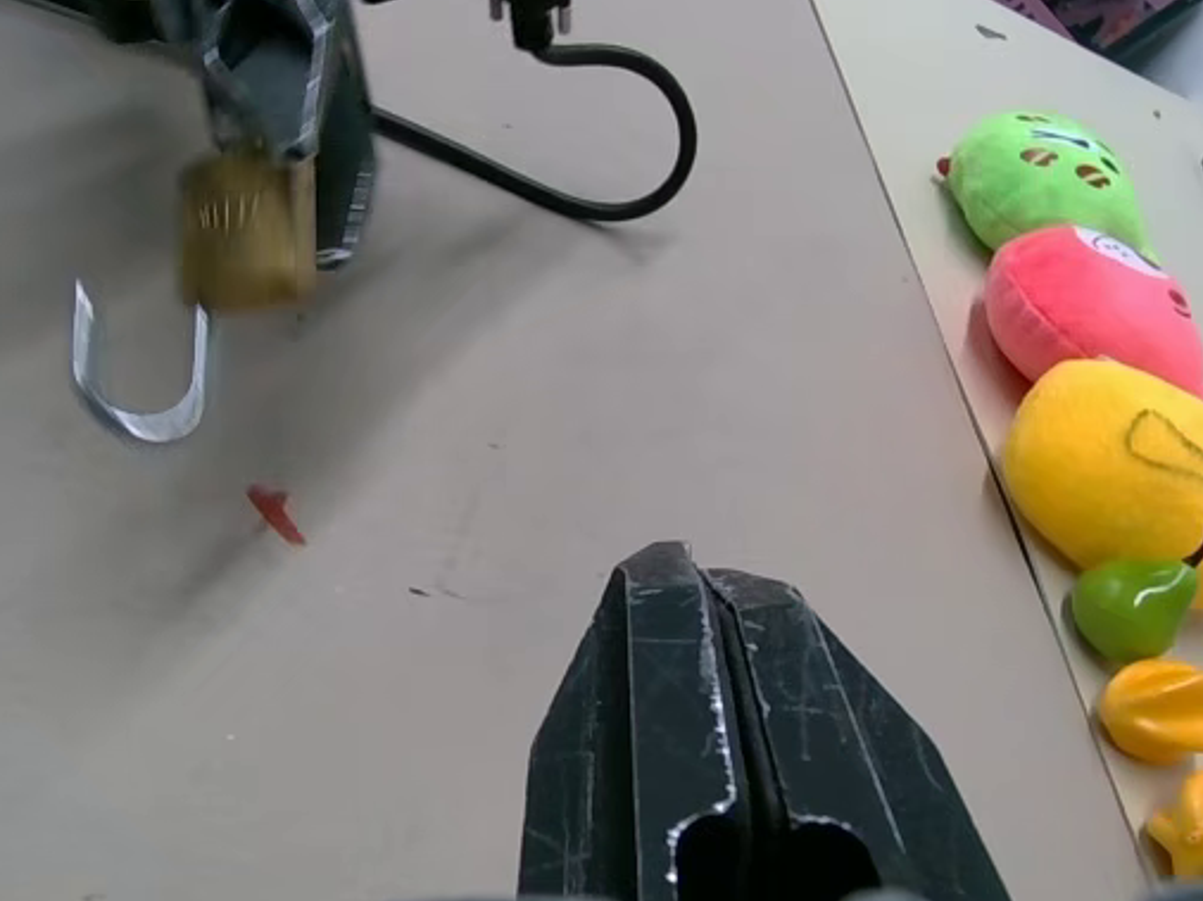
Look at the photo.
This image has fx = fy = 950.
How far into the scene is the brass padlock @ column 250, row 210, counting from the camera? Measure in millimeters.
about 140 millimeters
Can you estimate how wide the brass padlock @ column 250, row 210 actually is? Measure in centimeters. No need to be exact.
about 2 centimeters
